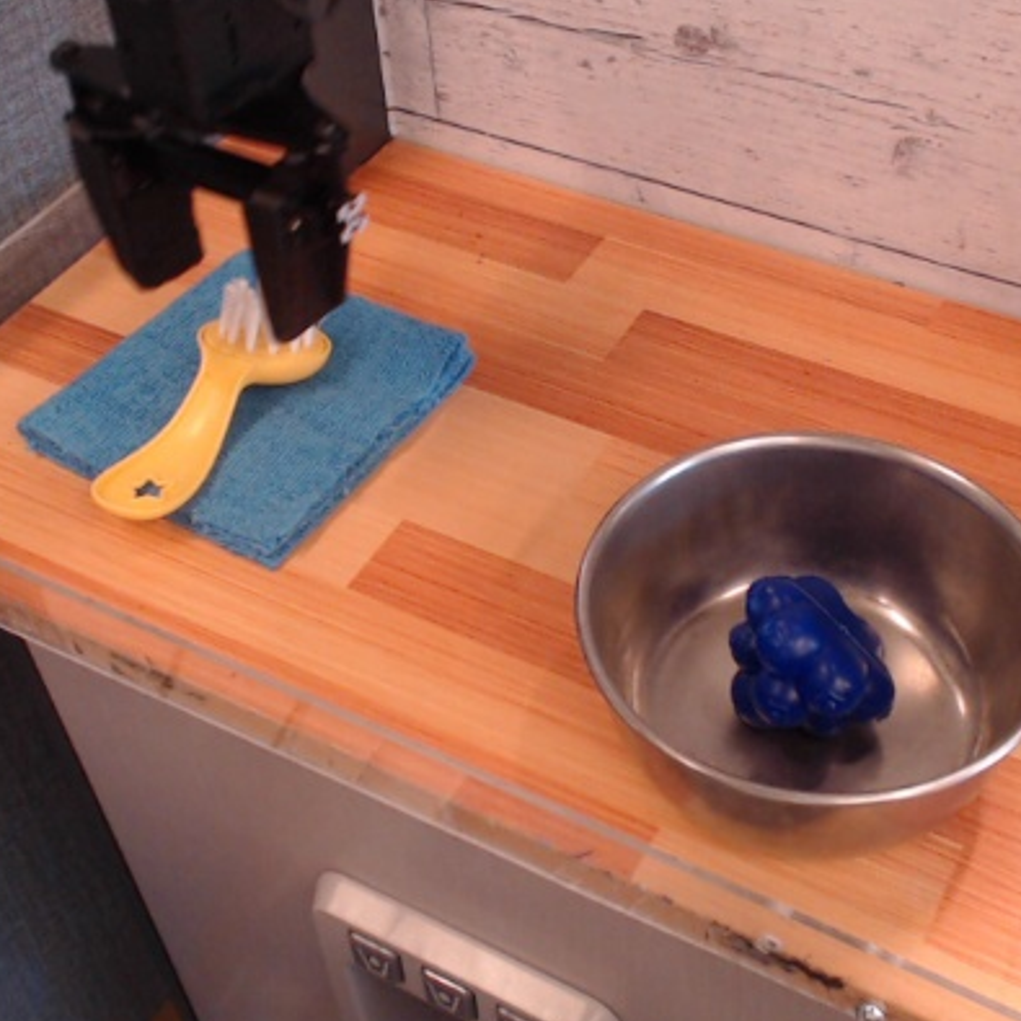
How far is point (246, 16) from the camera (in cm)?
40.9
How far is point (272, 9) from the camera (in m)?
0.416
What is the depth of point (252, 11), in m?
0.410
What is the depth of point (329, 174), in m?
0.407
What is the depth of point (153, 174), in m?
0.457
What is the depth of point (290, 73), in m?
0.428
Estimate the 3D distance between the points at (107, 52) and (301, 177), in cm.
7.8
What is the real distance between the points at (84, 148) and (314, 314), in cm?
7.8
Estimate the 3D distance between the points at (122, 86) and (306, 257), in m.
0.068
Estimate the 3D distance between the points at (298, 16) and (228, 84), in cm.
3.0
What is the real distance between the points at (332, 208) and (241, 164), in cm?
3.6
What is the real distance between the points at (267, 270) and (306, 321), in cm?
2.5
